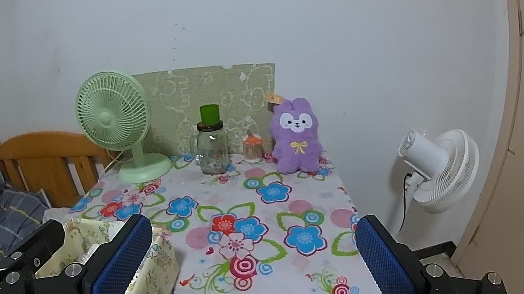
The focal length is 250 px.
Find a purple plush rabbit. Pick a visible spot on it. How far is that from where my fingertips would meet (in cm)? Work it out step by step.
Where the fingertips would meet: pixel (254, 214), depth ~ 12.9 cm
Purple plush rabbit: pixel (295, 135), depth ~ 66.6 cm
Forward = object depth - fingertip depth = 66.6 - 12.9 = 53.7 cm
Right of the fingertips ~ 11.4 cm
Down from the fingertips ~ -6.5 cm
Distance = sqrt(forward**2 + right**2 + down**2) = sqrt(53.7**2 + 11.4**2 + (-6.5)**2) = 55.3 cm
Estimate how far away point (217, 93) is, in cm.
74.9
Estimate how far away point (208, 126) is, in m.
0.65
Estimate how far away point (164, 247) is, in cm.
32.4
